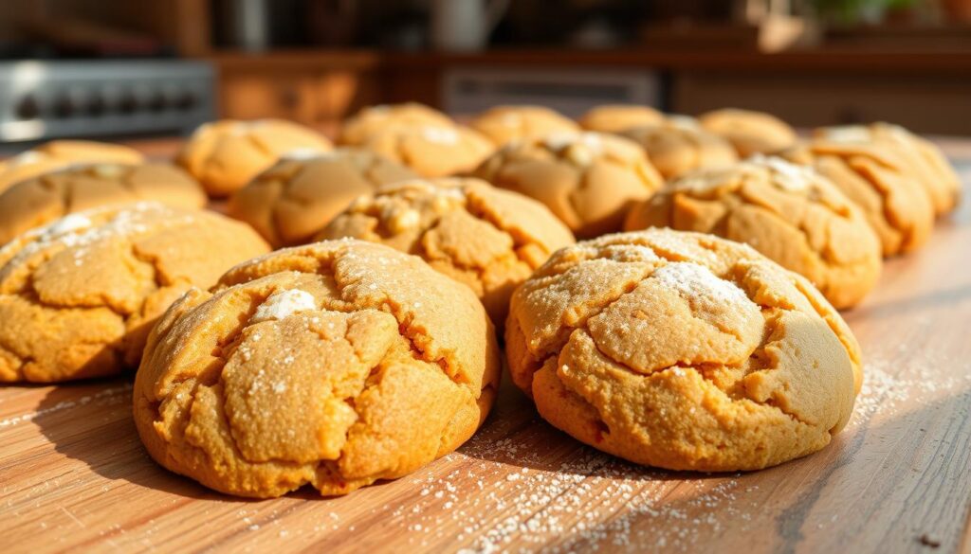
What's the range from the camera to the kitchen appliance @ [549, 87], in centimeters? about 351.9cm
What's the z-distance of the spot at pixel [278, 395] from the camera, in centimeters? about 103.4cm
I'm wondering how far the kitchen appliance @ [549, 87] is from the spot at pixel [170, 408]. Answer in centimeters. about 256.4cm
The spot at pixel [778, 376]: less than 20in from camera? no
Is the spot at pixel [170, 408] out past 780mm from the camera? yes
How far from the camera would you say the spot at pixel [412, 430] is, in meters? about 1.055m
